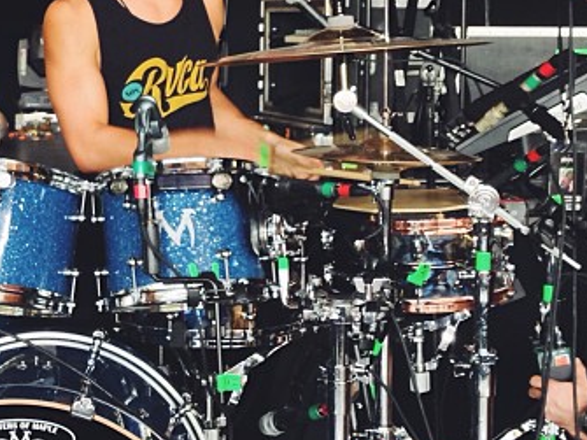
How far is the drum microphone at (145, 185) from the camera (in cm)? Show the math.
Opposite edges: (153, 99), (144, 272)
Real span parallel to the image plane ≈ 30.2 cm
Span in the image = √((153 − 144)² + (272 − 99)²) = 173 px
Focal length ≈ 1400 px
Depth = focal length × real span ÷ span in the image = 1400 × 30.2 ÷ 173 = 244.4 cm
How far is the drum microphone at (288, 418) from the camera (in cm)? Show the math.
Opposite edges: (258, 428), (326, 407)
Real span parallel to the image plane ≈ 15.8 cm
Span in the image = √((326 − 258)² + (428 − 407)²) = 71 px
Depth = focal length × real span ÷ span in the image = 1400 × 15.8 ÷ 71 = 311.5 cm
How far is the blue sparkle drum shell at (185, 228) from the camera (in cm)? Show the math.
Opposite edges: (103, 235), (259, 235)
Real span parallel to the image plane ≈ 28.9 cm
Span in the image = 259 − 103 = 156 px
Depth = focal length × real span ÷ span in the image = 1400 × 28.9 ÷ 156 = 259.4 cm
